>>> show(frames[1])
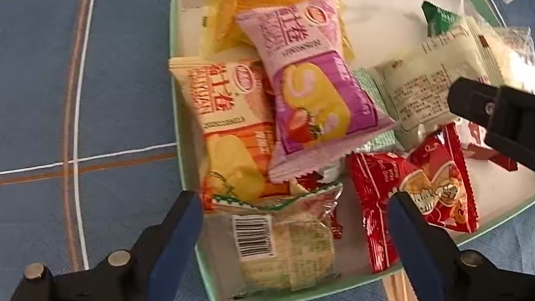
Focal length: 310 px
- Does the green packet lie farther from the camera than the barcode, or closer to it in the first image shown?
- farther
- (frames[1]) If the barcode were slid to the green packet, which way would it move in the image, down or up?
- up
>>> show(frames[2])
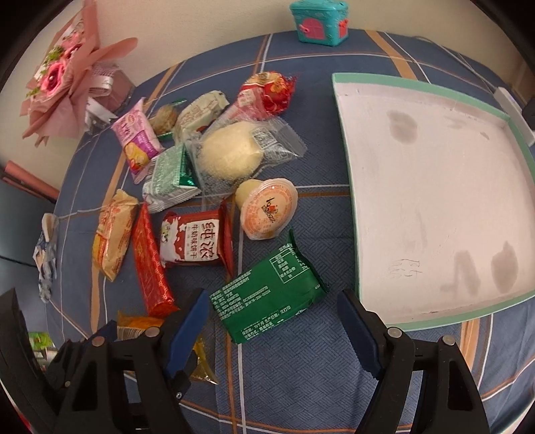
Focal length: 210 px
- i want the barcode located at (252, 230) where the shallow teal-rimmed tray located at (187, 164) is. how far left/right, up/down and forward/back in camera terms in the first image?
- left by 1.6 inches, up by 1.0 inches, forward by 1.3 inches
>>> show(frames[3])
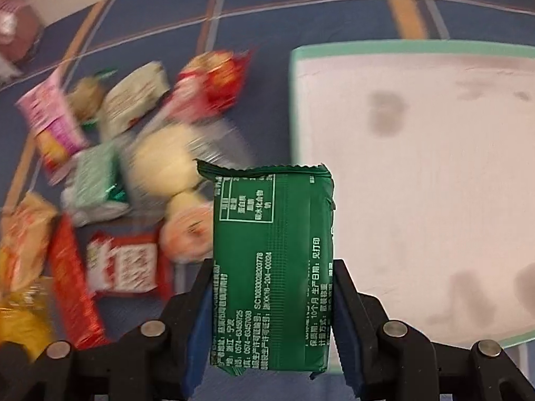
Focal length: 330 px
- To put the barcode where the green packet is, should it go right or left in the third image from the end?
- right
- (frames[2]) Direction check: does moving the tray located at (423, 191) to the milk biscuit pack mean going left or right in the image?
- left
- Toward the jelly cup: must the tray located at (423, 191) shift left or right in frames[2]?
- left
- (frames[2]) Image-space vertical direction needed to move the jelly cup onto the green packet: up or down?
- down
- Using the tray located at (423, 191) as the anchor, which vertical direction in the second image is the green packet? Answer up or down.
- down
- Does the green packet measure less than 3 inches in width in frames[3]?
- yes
